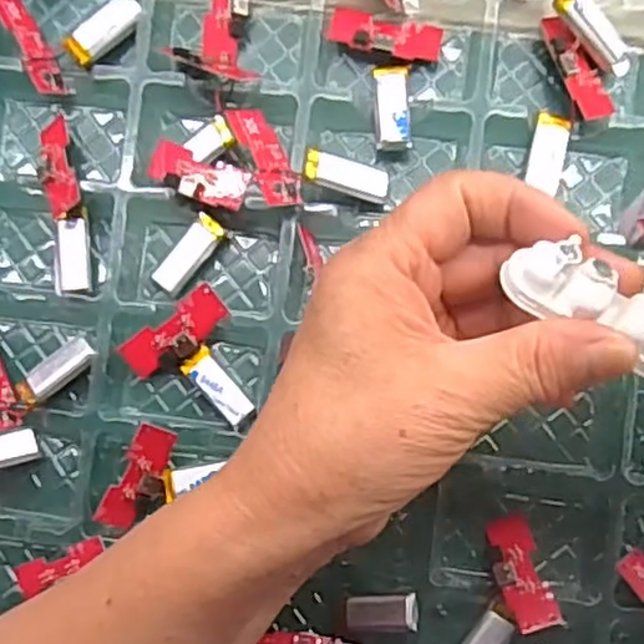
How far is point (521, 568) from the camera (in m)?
0.29
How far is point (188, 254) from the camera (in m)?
0.31
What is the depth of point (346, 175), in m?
0.30
